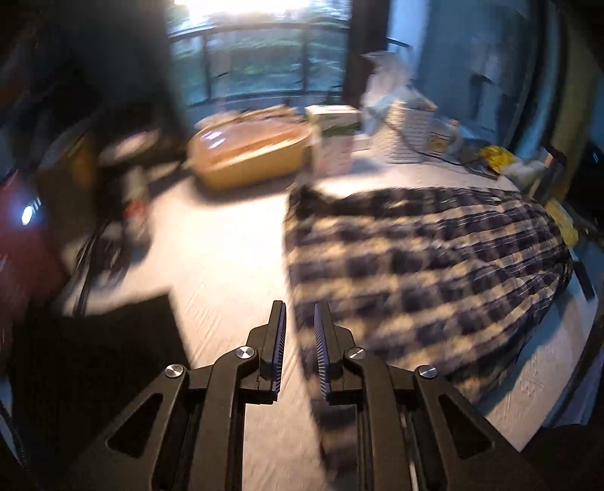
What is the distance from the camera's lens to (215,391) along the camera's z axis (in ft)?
0.189

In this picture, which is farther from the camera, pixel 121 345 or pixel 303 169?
pixel 303 169

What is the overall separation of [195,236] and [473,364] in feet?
1.046

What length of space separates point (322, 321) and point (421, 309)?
0.464ft

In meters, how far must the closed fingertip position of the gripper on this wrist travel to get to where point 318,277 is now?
0.087

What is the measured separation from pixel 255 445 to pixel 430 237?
273mm

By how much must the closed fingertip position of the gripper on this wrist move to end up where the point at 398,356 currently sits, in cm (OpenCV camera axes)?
(8.1, 5.2, 3.3)

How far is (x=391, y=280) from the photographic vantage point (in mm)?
212

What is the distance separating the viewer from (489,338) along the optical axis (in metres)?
0.160

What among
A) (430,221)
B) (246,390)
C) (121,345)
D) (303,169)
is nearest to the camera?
(246,390)

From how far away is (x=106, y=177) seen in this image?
20.9cm

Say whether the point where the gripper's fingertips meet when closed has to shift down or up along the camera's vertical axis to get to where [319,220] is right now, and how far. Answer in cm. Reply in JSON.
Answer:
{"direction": "up", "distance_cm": 6.8}

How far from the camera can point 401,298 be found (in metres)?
0.201

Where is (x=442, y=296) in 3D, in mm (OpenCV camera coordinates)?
(144, 47, 200)

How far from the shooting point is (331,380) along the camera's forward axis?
6.9cm

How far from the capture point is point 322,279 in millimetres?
213

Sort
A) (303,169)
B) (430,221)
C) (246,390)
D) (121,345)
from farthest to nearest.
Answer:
(303,169), (430,221), (121,345), (246,390)

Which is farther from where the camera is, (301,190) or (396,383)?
(301,190)

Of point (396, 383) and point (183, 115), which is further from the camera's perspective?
point (183, 115)

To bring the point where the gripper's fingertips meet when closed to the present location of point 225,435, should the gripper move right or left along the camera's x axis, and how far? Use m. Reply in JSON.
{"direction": "left", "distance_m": 0.018}

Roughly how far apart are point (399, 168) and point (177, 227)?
1.220 feet

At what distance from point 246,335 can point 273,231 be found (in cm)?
12.1

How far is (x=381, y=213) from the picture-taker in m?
0.268

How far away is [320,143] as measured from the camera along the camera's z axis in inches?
11.74

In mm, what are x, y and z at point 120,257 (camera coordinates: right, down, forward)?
(-208, 9, 212)

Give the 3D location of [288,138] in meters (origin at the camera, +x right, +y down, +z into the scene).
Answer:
(-0.014, -0.145, 0.279)

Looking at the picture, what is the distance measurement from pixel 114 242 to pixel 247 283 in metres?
0.172
